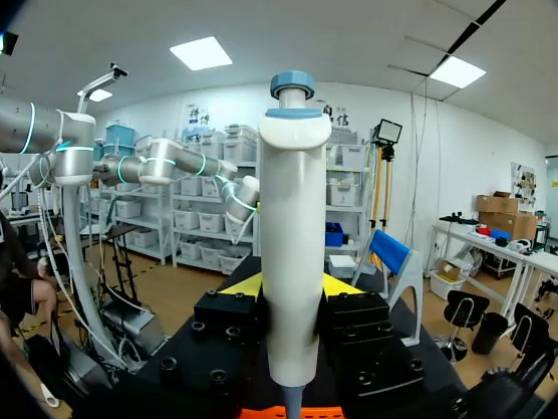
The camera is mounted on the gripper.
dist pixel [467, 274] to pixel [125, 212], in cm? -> About 494.9 cm.
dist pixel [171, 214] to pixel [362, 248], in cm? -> About 232.5 cm.
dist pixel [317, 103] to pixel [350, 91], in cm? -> About 51.5 cm.
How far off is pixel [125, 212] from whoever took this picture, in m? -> Around 2.643 m.
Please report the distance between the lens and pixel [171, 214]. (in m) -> That's 2.455 m.
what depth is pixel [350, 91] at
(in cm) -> 247.4 cm, roughly.
